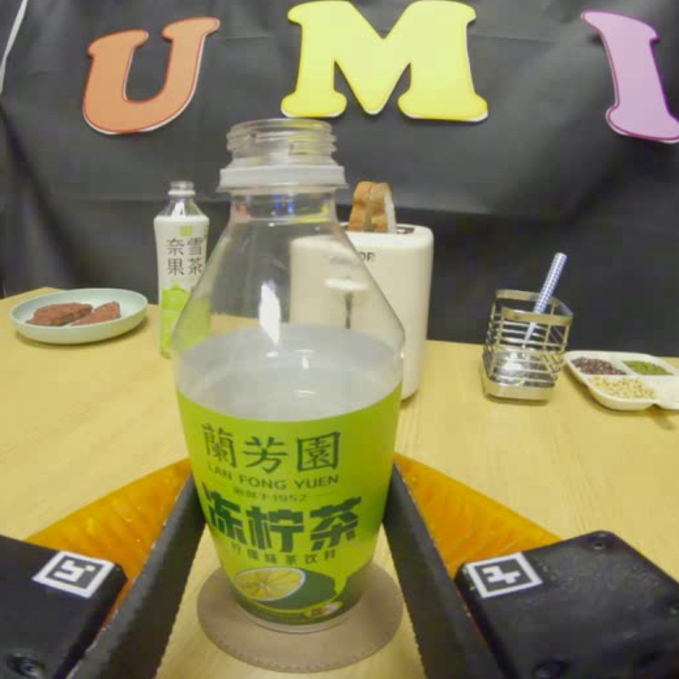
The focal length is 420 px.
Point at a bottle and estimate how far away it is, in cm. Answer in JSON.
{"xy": [291, 334], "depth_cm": 9.1}
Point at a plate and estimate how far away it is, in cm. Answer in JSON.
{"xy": [88, 295], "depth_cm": 64.2}
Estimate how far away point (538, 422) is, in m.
0.326
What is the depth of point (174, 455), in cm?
28.9
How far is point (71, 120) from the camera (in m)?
0.714
